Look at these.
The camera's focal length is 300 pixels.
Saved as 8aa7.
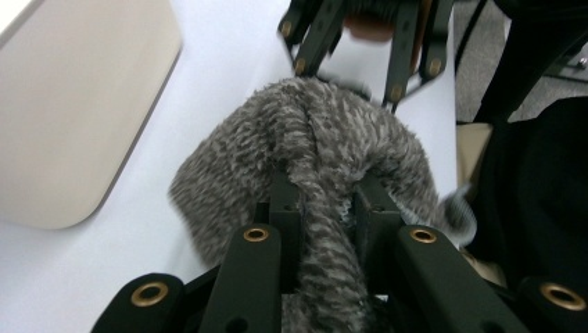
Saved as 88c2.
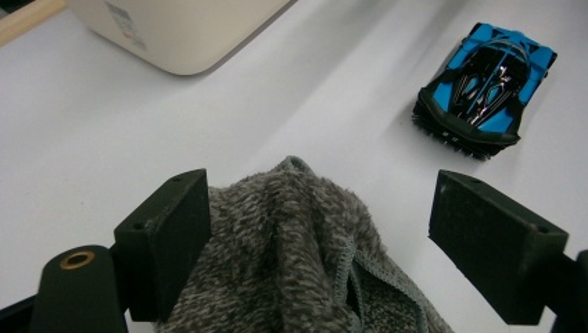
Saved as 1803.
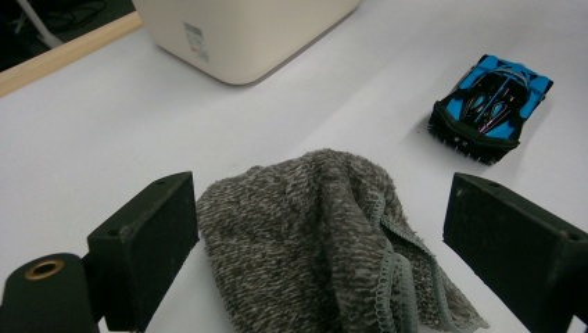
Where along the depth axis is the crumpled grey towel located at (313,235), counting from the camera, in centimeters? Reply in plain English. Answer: It's 18.2 cm away.
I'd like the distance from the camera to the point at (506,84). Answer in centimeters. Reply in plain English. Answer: Somewhere near 26.1 cm.
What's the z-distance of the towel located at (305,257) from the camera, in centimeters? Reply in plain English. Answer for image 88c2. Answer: 11.1 cm, roughly.
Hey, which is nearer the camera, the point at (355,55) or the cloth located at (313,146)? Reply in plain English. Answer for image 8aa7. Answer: The nearer one is the cloth located at (313,146).
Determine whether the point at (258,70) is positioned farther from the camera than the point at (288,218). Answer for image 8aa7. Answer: yes
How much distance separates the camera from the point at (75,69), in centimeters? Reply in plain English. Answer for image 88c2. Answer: I'd estimate 27.5 cm.
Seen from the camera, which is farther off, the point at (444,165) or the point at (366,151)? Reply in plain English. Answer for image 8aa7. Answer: The point at (444,165), it's more distant.
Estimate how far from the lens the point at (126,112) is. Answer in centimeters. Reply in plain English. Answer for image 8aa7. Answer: 27.0 cm, roughly.
